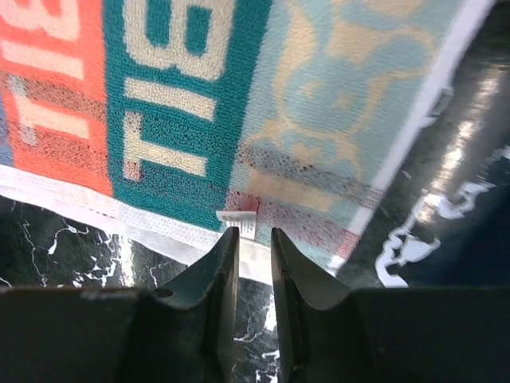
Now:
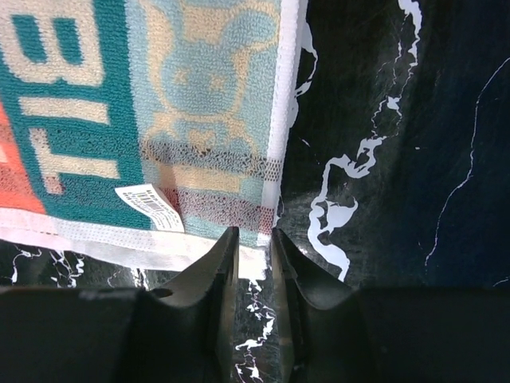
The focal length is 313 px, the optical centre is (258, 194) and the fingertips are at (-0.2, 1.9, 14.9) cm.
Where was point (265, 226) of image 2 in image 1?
[342, 249]
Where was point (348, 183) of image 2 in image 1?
[436, 222]
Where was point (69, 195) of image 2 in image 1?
[146, 183]
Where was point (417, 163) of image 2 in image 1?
out of view
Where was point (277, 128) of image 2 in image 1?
[393, 158]
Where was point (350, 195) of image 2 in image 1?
[434, 233]
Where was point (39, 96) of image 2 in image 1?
[146, 80]
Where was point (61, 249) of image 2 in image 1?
[112, 232]
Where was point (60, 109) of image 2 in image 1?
[164, 97]
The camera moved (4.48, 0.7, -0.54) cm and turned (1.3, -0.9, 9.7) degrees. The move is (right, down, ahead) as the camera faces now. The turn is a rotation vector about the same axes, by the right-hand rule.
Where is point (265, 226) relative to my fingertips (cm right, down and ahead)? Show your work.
Match in image 1: (342, 249)
Lens distortion: small
With the camera's turn undone = (342, 249) rotated by (-1.3, 0.9, -9.7) degrees = (356, 241)
Disparity in x = 356 - 265 = 91 px
Pixels from centre = 356 - 258 = 98 px
Depth = (focal length × move right - pixels from centre × move ahead) / disparity = (313 × 4.48 - 98 × (-0.54)) / 91 = (1402.24 - (-52.92)) / 91 = 1455.16 / 91 = 16.0 cm
Right of the camera = (x - centre x) × depth / focal length = (265 - 258) × 16.0 / 313 = 0.4 cm
Down from the camera = (y - centre y) × depth / focal length = (226 - 194) × 16.0 / 313 = 1.6 cm
From the fingertips = (right, down, depth) - fingertips = (0.4, 1.6, 16.0) - (-0.2, 1.9, 14.9) = (0.6, -0.3, 1.1) cm
Between the fingers? maybe
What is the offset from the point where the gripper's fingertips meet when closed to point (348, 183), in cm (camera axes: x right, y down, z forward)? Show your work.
Match in image 1: (436, 222)
Lens distortion: small
With the camera's turn undone = (436, 222) rotated by (-1.3, 0.9, -9.7) degrees = (446, 198)
Disparity in x = 446 - 348 = 98 px
Pixels from centre = 446 - 258 = 188 px
Depth = (focal length × move right - pixels from centre × move ahead) / disparity = (313 × 4.48 - 188 × (-0.54)) / 98 = (1402.24 - (-101.52)) / 98 = 1503.76 / 98 = 15.3 cm
Right of the camera = (x - centre x) × depth / focal length = (348 - 258) × 15.3 / 313 = 4.4 cm
Down from the camera = (y - centre y) × depth / focal length = (183 - 194) × 15.3 / 313 = -0.5 cm
From the fingertips = (right, down, depth) - fingertips = (4.4, -0.5, 15.3) - (-0.2, 1.9, 14.9) = (4.6, -2.4, 0.4) cm
Between the fingers? no
